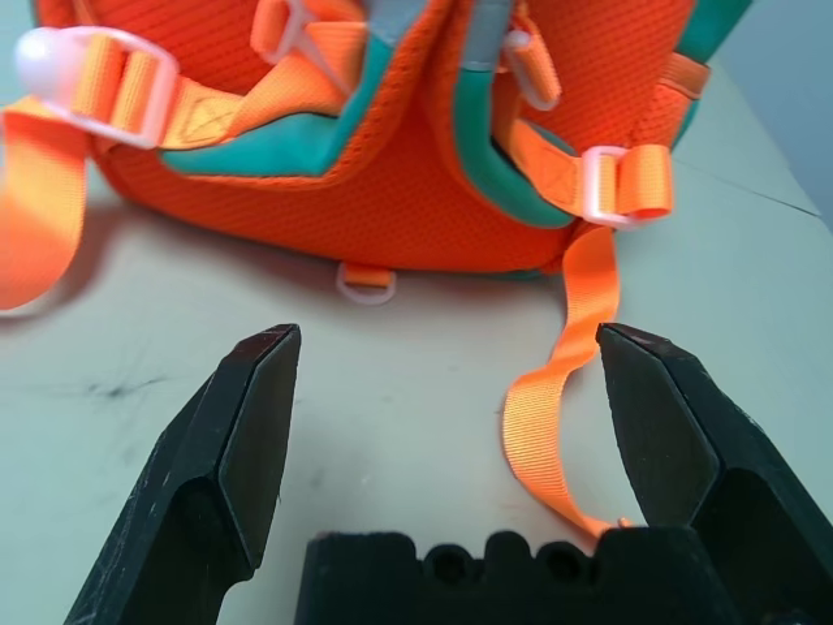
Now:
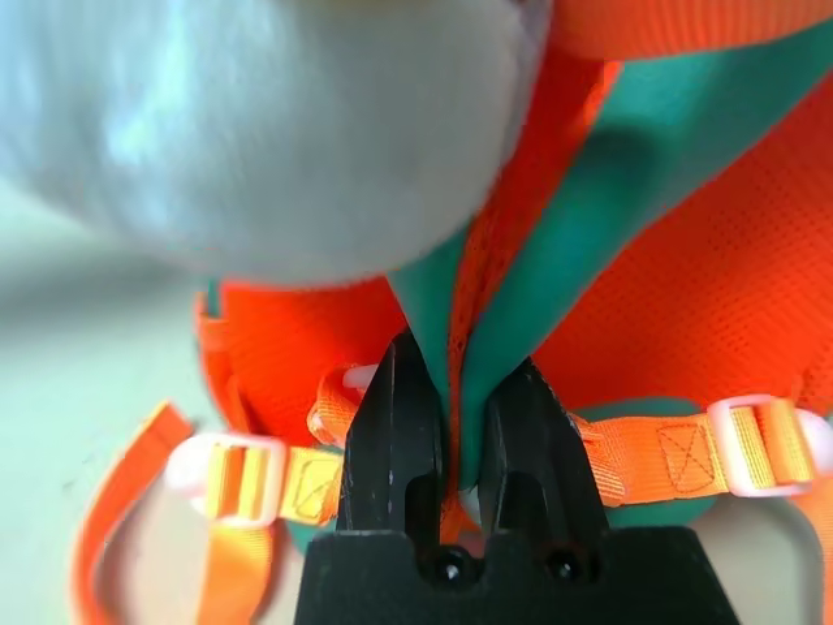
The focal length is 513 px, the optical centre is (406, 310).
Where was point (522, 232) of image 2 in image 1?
out of view
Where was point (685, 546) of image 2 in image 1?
on the gripper
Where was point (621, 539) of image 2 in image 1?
on the gripper
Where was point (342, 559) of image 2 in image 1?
on the gripper
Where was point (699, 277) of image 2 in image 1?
out of view
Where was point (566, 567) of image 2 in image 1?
on the gripper
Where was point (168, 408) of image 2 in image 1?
out of view
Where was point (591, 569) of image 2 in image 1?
on the gripper
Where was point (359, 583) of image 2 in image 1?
on the gripper
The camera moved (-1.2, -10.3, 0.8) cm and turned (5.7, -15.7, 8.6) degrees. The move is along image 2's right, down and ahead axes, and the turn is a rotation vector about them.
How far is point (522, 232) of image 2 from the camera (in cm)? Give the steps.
Same point in image 1: out of view, so can't triangulate
Depth by eye ≈ 7.9 cm
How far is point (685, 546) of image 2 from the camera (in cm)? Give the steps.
Same point in image 1: it moves with the camera, so can't triangulate
Depth by eye ≈ 6.3 cm
